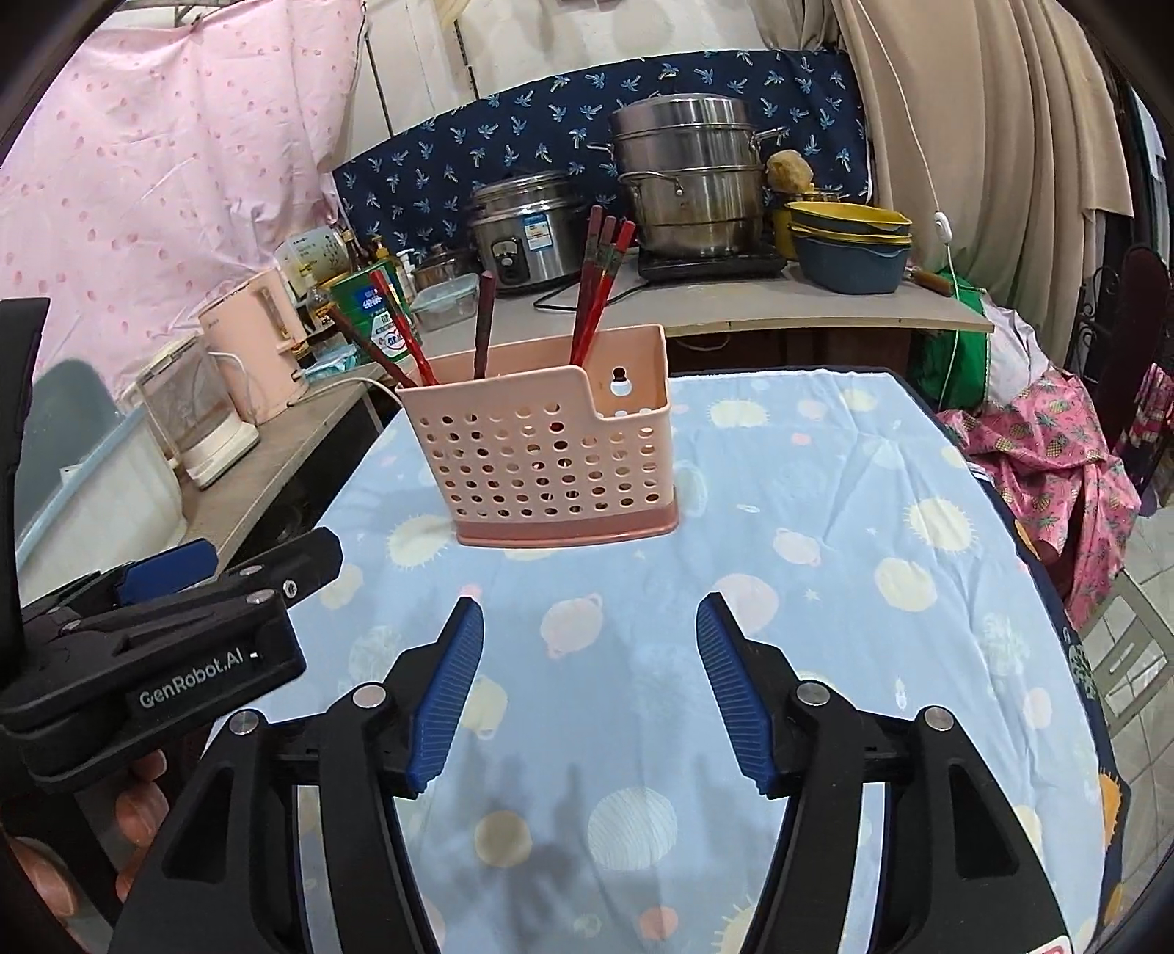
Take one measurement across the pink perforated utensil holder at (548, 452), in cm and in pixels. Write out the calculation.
Physical span ≈ 15.8 cm
Opposite edges: (528, 341), (550, 546)
Span in pixels = sqrt((550 - 528)^2 + (546 - 341)^2) = 206 px
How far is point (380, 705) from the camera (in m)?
0.071
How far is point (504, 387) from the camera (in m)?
0.274
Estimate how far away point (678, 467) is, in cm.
40.1
